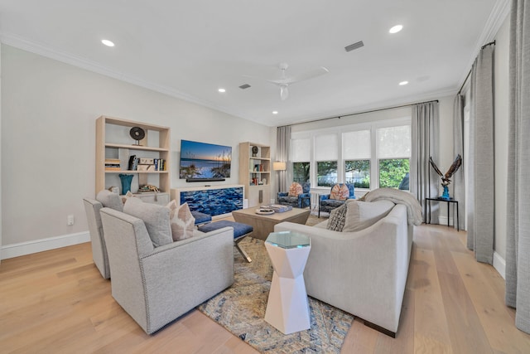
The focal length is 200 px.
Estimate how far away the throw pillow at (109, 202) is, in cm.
195.8
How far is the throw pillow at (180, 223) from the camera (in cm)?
161.1
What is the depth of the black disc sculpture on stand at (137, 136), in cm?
347.9
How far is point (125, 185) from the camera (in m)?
3.32
